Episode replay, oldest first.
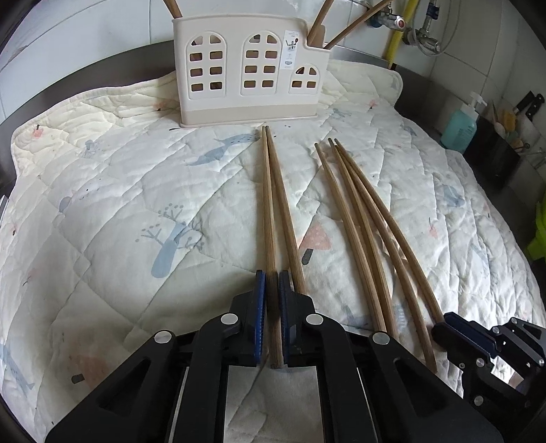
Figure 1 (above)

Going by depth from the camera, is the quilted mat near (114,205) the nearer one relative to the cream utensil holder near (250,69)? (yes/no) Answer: yes
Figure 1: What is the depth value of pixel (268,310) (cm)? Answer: 11.4 cm
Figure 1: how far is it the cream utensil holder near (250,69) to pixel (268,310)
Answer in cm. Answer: 24.1 cm
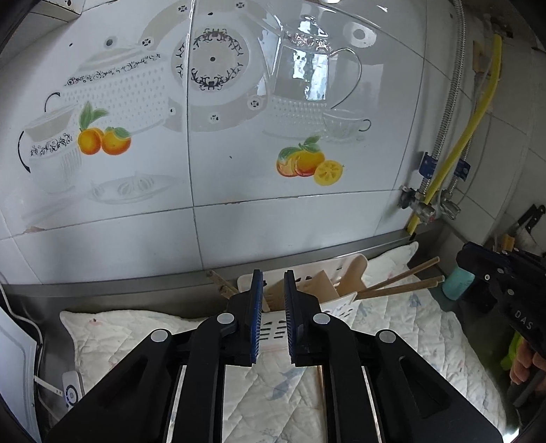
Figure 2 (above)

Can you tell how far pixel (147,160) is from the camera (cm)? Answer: 19.0 cm
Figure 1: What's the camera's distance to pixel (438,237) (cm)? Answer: 16.4 cm
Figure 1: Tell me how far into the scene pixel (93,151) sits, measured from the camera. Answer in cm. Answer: 19.7 cm
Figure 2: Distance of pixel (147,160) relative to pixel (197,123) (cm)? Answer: 6.5 cm
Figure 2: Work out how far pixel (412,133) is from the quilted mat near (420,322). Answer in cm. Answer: 38.8 cm
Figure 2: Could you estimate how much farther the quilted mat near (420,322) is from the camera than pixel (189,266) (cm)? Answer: 5.9 cm
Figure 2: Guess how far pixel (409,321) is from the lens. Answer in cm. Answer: 36.1 cm
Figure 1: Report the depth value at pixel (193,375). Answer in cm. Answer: 5.0 cm
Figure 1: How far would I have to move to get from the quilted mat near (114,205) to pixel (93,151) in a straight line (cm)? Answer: 13.2 cm
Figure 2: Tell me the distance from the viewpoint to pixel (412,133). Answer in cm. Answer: 28.7 cm
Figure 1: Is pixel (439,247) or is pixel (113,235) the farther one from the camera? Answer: pixel (439,247)
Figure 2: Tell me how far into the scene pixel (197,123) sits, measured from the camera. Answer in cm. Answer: 18.9 cm
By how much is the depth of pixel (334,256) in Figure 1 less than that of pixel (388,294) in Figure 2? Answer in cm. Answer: 11.4 cm
